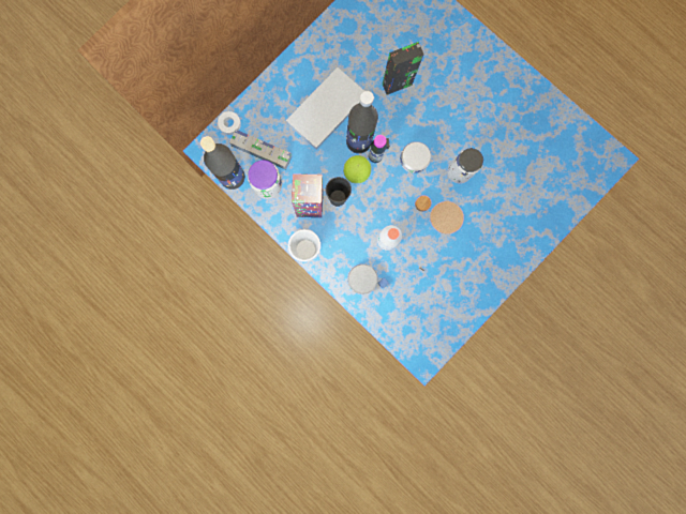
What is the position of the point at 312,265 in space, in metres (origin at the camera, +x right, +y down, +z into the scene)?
(-0.088, 0.023, 1.396)

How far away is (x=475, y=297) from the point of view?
4.594ft

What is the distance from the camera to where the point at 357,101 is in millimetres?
1424

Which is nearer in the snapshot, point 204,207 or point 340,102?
point 340,102

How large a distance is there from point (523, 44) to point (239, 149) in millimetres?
1562

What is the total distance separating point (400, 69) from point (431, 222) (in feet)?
1.397

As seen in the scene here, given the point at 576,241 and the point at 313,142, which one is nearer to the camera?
the point at 313,142

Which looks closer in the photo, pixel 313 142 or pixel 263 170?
pixel 263 170

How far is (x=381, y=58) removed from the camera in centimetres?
146.3

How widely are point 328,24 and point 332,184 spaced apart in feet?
1.688

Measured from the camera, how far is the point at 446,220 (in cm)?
141.6

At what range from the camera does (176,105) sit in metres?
1.574

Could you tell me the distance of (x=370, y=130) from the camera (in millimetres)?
1254

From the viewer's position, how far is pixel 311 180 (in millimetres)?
1210

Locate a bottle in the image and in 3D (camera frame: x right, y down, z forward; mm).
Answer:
(377, 149), at (93, -290, 1323)

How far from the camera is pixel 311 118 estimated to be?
55.69 inches

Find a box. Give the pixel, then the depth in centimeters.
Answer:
[326, 108], 141.9 centimeters

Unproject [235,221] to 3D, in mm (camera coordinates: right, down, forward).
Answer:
(-483, -160, 2160)

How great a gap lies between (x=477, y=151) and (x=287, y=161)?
20.38 inches

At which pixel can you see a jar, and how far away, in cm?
(265, 179), 129.9 cm
